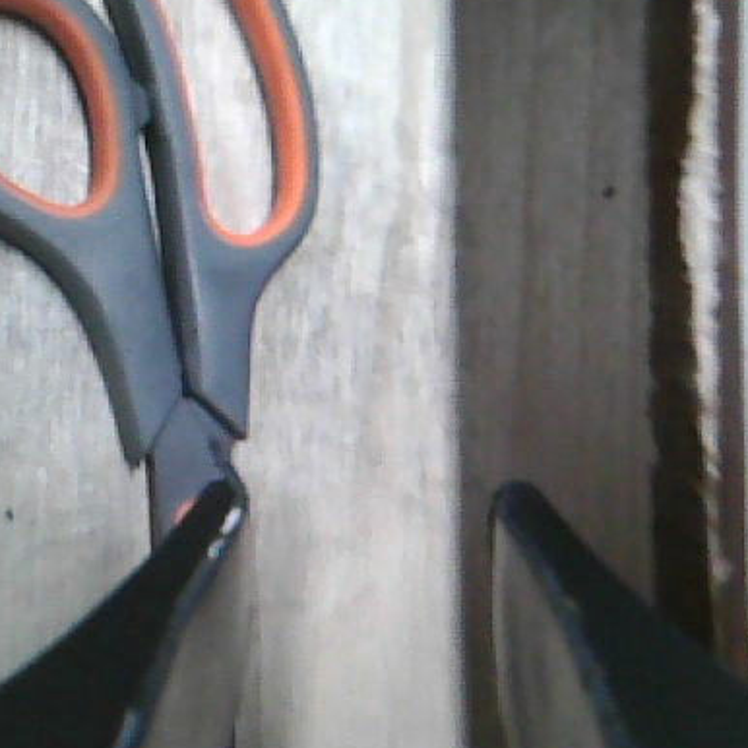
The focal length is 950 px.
Question: The scissors seen at (x=126, y=177) within 40 mm of the fingers' ends? Return a boolean.
Answer: False

